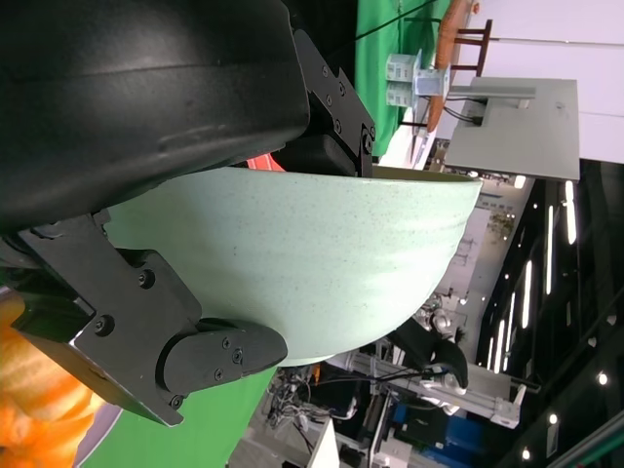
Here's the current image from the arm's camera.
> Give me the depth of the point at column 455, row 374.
1.76 metres
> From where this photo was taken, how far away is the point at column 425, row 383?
2.40 metres
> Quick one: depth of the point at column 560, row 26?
1.44 metres
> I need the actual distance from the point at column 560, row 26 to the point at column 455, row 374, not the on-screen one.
1.51 metres
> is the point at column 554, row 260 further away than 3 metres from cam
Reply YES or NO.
YES
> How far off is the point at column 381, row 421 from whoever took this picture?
3.09 metres
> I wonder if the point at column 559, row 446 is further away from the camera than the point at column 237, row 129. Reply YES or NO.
YES
